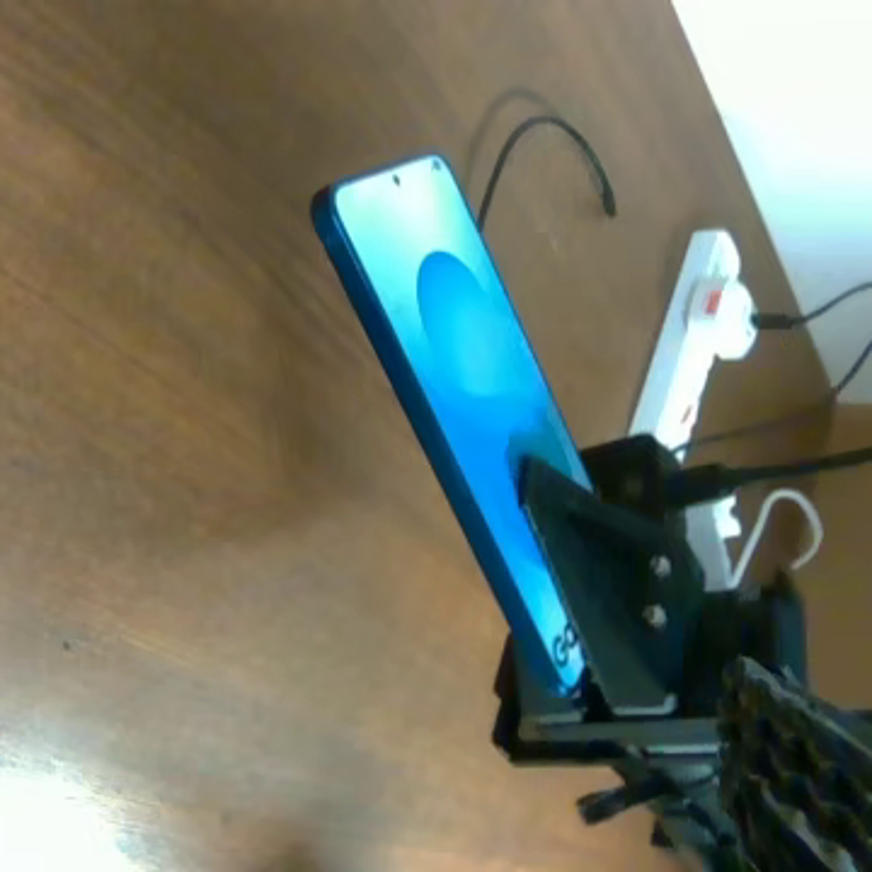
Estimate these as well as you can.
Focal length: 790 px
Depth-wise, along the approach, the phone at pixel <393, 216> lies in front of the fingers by 15 centimeters.
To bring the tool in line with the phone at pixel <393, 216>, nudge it right.
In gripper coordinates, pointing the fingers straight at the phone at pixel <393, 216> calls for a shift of 1 centimeter right and 3 centimeters up.
